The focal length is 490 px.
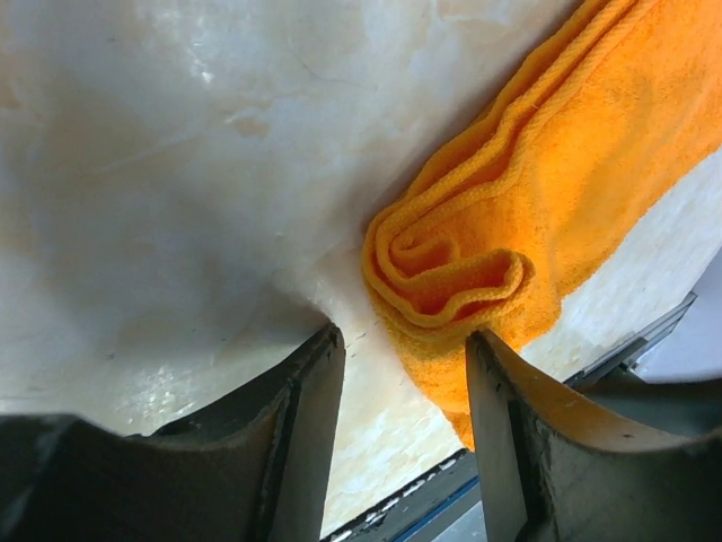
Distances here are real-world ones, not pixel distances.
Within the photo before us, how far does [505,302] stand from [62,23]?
4.56 inches

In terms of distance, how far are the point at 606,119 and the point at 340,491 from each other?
0.195 metres

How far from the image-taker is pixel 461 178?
0.131m

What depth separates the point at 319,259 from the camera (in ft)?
0.425

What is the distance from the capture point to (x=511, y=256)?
0.135 metres

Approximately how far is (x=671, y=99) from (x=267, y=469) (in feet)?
0.614

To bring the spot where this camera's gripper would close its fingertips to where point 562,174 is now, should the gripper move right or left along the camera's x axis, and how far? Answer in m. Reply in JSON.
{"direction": "right", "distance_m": 0.053}

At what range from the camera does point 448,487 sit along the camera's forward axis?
357 millimetres

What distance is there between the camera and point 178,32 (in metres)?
0.079

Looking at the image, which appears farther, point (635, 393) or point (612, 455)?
point (635, 393)

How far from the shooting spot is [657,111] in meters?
0.168

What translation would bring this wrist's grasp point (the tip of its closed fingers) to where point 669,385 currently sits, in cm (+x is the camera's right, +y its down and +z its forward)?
(9.8, 2.2, 1.6)

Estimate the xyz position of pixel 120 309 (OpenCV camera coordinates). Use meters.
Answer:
(-0.048, 0.008, 0.101)

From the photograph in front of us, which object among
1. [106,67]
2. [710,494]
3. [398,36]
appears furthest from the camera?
[398,36]

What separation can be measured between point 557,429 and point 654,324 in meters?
0.619

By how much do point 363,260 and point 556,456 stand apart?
0.084m

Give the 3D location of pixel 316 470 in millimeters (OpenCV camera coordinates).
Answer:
(-10, 43, 107)

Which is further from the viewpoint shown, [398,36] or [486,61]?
[486,61]

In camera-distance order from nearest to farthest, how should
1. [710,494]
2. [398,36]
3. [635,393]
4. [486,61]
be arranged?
[710,494]
[398,36]
[486,61]
[635,393]

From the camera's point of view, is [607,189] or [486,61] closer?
[486,61]

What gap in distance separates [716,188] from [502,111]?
37.1cm

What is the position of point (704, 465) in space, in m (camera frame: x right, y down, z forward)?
(0.026, 0.015, 0.035)

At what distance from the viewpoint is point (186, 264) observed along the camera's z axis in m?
0.105

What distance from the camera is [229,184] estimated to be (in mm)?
100

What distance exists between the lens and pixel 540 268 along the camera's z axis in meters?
0.164

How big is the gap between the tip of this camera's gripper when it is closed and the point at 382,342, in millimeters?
28

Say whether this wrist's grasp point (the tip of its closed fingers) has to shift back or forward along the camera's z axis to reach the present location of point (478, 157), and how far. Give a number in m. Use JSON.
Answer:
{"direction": "back", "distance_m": 0.019}
